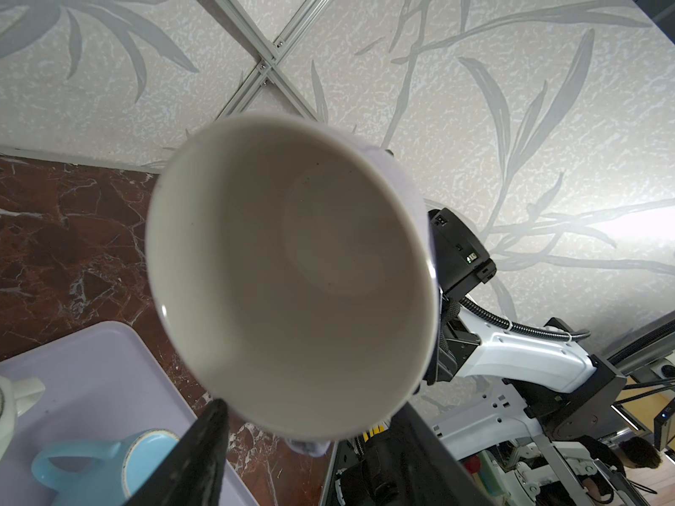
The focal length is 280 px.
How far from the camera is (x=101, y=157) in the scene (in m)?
0.561

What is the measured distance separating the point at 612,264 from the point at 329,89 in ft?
2.433

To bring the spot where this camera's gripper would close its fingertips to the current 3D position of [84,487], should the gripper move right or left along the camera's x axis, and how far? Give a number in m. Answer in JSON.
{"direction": "left", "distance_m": 0.198}

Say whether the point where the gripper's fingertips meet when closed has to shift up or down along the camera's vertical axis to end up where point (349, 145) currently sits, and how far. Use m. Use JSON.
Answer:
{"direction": "up", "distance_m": 0.071}

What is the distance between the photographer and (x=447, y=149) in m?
0.699

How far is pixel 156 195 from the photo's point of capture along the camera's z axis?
0.076 m

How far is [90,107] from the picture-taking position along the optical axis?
1.541ft

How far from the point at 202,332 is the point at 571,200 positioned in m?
0.813

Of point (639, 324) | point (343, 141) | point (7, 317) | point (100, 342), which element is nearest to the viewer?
point (343, 141)

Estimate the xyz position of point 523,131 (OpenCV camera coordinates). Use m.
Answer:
(0.403, -0.250, 0.669)

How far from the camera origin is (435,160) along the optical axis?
0.707 meters

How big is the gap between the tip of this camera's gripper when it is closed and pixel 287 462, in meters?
0.463

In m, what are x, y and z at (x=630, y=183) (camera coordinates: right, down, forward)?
(0.600, -0.136, 0.653)

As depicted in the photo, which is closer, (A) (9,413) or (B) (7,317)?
(A) (9,413)

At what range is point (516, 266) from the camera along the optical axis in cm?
71.4

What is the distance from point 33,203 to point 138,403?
31.5cm

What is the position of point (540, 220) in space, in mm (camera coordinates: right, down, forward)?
(453, -69, 691)

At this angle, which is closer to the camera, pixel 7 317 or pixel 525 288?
pixel 7 317

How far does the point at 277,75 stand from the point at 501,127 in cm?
54.3

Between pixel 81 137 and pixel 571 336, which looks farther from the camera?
pixel 81 137

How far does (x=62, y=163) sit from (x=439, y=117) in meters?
0.774

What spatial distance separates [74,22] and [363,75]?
560 mm

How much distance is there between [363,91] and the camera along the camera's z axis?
709mm

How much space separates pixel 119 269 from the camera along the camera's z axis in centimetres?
42.3

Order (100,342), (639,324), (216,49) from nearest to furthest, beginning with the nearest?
(100,342), (216,49), (639,324)

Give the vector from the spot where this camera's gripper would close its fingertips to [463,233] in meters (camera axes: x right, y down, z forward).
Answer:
(0.114, -0.066, 0.155)

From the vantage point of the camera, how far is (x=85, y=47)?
40.0 cm
